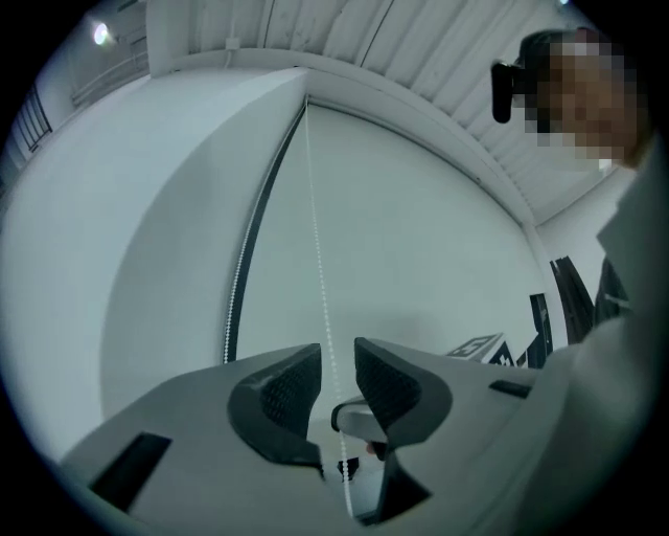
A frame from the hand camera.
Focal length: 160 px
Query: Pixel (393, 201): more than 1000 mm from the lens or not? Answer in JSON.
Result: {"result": false}
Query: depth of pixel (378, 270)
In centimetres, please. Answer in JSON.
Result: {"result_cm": 33.8}
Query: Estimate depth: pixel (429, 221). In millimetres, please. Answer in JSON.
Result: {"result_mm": 486}
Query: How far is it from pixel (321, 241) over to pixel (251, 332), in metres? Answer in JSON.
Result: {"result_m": 0.215}
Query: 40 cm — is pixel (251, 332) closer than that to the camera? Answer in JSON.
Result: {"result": true}
